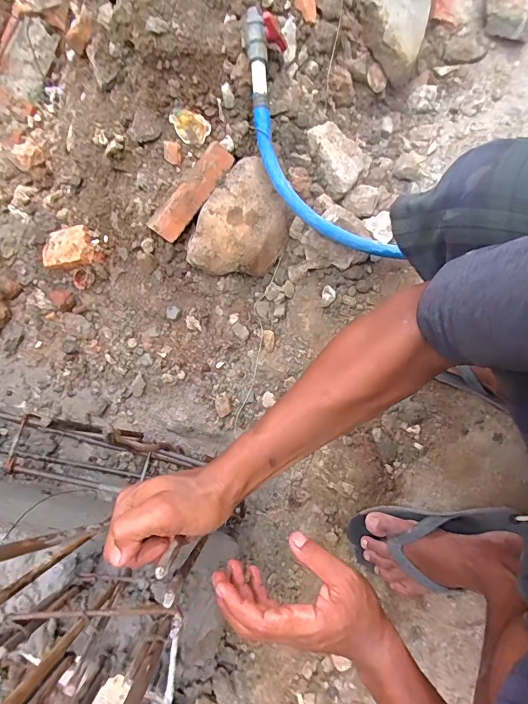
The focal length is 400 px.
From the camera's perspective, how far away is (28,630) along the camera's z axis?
318mm

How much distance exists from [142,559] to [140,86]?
0.71 meters

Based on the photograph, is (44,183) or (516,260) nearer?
(516,260)

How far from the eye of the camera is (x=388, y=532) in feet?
1.83

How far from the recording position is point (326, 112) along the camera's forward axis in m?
0.71

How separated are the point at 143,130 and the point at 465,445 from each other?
0.74 m

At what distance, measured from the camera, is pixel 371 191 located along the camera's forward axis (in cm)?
72.5

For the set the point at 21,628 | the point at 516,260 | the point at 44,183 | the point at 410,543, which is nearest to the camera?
the point at 516,260

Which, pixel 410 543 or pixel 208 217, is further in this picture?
pixel 208 217

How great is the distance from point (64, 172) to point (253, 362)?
58.9 cm

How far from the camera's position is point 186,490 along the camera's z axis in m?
0.32

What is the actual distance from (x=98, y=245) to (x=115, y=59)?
1.043 feet

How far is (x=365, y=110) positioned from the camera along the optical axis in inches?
30.45

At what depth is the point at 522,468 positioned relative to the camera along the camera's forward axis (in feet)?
1.96

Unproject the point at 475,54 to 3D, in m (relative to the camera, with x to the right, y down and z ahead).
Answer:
(0.413, -0.582, 0.776)

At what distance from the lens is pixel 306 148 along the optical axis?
690mm

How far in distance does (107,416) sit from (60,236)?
1.208 ft

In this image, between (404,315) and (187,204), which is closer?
(404,315)

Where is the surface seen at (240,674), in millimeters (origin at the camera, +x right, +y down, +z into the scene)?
(-34, 453, 559)

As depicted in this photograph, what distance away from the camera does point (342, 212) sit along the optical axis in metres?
0.67

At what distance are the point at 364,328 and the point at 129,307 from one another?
566 millimetres

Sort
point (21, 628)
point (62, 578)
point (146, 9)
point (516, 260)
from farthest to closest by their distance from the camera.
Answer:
point (146, 9), point (62, 578), point (21, 628), point (516, 260)

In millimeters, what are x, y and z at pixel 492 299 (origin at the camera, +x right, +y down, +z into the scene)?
(151, -35, 262)
